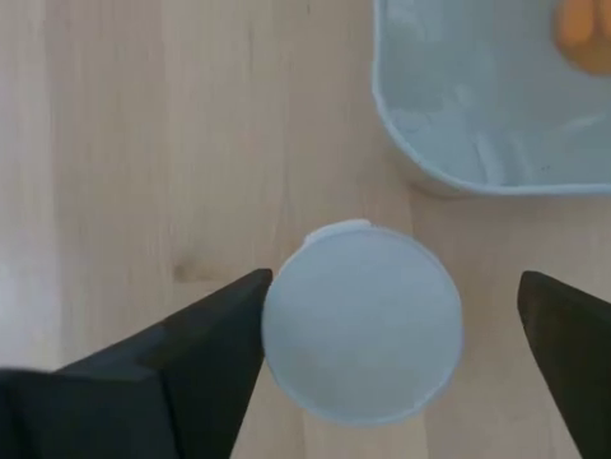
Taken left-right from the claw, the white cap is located 0.9 cm to the left.
